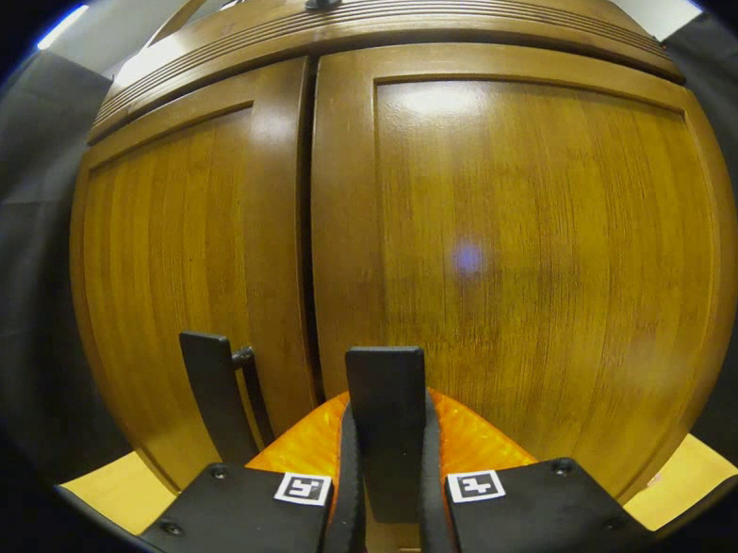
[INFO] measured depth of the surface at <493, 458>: 79mm
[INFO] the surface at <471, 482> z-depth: 63mm
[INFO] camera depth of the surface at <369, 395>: 116mm
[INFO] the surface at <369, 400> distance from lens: 116mm
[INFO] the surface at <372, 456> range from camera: 111mm
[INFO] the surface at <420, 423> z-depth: 111mm
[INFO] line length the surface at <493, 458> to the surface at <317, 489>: 59mm
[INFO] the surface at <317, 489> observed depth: 64mm
